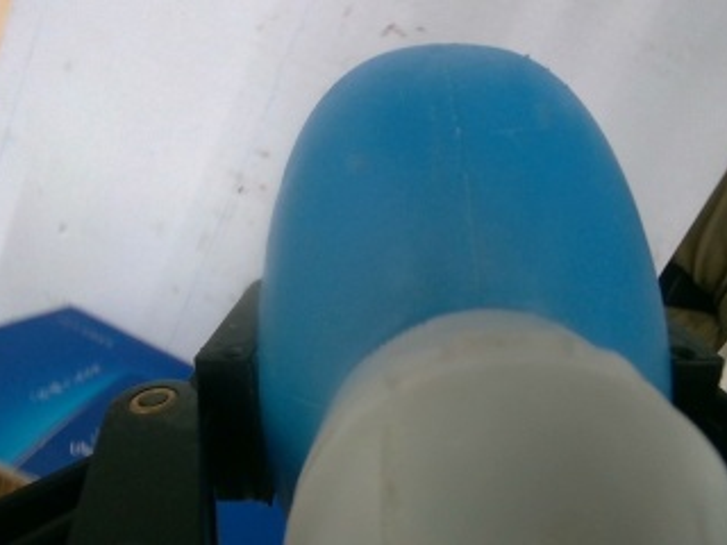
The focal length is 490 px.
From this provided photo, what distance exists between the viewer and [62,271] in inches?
15.81

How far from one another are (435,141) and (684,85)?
0.314 metres

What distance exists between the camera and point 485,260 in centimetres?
7.9

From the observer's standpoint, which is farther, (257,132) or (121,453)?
(257,132)

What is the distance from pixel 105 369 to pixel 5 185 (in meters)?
0.177

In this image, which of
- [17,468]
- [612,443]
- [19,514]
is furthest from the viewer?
[17,468]

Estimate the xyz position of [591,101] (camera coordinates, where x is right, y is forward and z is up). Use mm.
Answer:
(152, 321, 114)

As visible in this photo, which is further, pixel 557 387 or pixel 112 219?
pixel 112 219

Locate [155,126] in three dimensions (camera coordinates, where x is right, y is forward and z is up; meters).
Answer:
(-0.153, 0.369, 0.108)

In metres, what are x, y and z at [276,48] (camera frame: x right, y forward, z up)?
(-0.061, 0.346, 0.156)

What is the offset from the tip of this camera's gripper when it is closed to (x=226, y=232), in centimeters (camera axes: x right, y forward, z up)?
(-11.7, 26.1, 3.7)

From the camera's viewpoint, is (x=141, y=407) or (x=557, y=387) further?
(x=141, y=407)

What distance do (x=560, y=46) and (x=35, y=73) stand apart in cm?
37.9

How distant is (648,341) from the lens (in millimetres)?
82

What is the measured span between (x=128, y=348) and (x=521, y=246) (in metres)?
0.368

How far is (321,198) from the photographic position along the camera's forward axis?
89 mm

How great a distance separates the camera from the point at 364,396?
0.209 ft

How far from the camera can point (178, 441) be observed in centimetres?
7.2

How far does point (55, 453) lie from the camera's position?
260mm

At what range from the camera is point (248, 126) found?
1.175ft

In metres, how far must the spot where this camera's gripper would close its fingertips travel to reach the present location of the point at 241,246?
0.283

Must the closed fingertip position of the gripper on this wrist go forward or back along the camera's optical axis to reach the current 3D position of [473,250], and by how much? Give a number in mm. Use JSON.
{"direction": "back", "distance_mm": 33}

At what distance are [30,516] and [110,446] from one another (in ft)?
0.065

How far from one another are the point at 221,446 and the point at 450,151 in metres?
0.067

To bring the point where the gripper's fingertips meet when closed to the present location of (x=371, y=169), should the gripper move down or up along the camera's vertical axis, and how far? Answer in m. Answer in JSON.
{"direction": "up", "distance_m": 0.026}

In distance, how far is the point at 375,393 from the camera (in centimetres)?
6.3

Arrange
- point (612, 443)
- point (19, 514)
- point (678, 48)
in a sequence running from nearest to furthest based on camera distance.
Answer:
point (612, 443), point (19, 514), point (678, 48)
